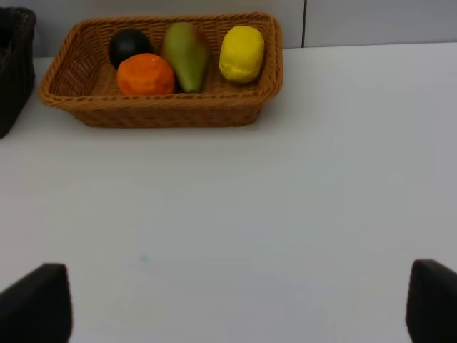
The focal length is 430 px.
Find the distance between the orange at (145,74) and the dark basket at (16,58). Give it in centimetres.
~16.6 cm

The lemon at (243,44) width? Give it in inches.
~2.2 in

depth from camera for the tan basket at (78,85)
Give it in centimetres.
~59.2 cm

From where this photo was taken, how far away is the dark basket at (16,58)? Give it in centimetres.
~55.1 cm

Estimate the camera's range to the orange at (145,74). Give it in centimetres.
~53.8 cm

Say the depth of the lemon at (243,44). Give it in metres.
~0.559 m

